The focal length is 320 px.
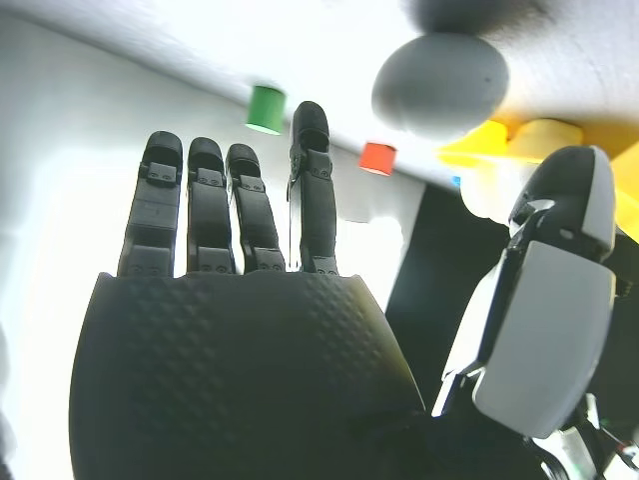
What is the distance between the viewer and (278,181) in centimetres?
41.2

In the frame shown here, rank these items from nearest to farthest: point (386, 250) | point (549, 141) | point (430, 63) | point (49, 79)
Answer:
1. point (430, 63)
2. point (549, 141)
3. point (49, 79)
4. point (386, 250)

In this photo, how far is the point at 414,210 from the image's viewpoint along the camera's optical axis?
665 mm

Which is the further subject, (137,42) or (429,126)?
(137,42)

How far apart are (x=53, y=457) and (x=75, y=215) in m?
0.282

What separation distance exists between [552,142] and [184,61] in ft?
0.867

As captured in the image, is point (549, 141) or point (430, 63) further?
point (549, 141)

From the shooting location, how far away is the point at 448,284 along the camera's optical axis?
0.746 metres

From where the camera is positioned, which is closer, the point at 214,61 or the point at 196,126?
the point at 214,61

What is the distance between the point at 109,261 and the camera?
0.315 metres

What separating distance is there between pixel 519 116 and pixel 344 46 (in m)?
0.112

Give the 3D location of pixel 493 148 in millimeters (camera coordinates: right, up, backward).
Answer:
(110, 69, -199)

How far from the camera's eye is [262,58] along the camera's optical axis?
20.3 centimetres

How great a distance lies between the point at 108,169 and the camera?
28.9cm

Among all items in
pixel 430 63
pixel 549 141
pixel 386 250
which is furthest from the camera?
pixel 386 250

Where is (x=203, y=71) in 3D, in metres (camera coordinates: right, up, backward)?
(-0.097, 0.154, -0.257)

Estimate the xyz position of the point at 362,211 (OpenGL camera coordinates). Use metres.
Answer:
(0.073, 0.080, -0.555)

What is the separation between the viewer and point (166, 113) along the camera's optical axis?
30.4 centimetres

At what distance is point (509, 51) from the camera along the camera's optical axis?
0.125 metres

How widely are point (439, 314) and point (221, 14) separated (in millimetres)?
735

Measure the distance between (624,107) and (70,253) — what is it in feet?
1.360

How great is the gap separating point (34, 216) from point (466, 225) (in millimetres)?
749

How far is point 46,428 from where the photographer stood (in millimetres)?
324
